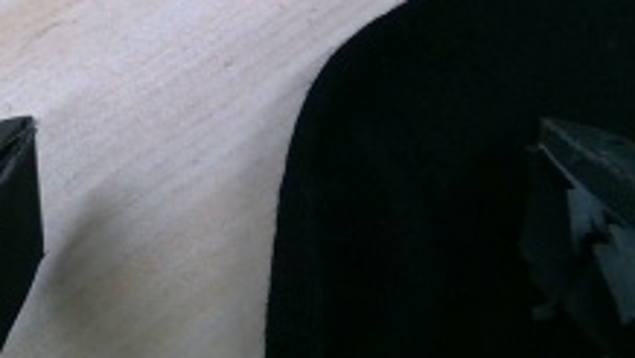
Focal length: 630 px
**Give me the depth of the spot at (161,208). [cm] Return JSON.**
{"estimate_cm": 10.8}

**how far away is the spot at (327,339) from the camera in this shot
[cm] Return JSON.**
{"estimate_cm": 8.9}

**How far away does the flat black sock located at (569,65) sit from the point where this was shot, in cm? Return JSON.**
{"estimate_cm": 11.6}

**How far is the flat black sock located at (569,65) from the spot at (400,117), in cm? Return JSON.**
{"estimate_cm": 3.8}

